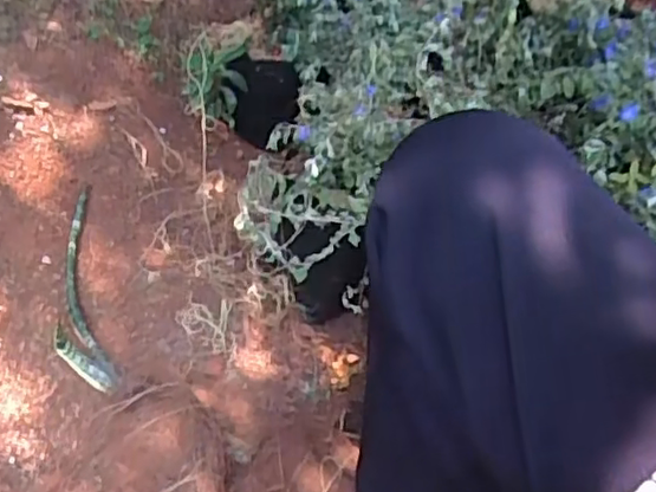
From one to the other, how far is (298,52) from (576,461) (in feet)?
2.140

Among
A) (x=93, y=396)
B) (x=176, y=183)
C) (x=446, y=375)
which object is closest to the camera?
(x=446, y=375)

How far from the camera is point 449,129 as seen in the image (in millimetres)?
473

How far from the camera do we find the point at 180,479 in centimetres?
67.9

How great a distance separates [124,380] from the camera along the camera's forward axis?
0.735 metres

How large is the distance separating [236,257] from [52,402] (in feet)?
0.966

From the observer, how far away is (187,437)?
0.697 m

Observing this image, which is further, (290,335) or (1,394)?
(290,335)

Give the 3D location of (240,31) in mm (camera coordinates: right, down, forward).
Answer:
(-114, -280, 927)

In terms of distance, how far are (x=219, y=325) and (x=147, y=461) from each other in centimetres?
22.3

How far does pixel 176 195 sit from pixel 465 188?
2.022ft

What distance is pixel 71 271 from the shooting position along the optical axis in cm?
79.5

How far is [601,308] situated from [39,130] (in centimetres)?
72.0

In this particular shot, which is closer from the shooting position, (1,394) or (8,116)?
(1,394)

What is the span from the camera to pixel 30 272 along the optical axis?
786 mm

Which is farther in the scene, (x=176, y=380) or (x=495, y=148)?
(x=176, y=380)

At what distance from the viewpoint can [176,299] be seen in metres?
0.863

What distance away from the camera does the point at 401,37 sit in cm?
89.6

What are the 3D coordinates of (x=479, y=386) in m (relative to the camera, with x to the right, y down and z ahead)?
(0.082, 0.077, 0.424)

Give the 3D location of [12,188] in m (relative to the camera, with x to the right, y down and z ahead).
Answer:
(-0.376, -0.067, 0.825)

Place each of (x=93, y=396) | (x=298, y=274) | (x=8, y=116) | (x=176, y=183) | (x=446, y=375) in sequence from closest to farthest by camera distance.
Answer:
(x=446, y=375) → (x=298, y=274) → (x=93, y=396) → (x=8, y=116) → (x=176, y=183)

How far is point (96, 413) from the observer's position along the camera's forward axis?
73.9 centimetres

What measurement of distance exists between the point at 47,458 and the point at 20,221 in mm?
268
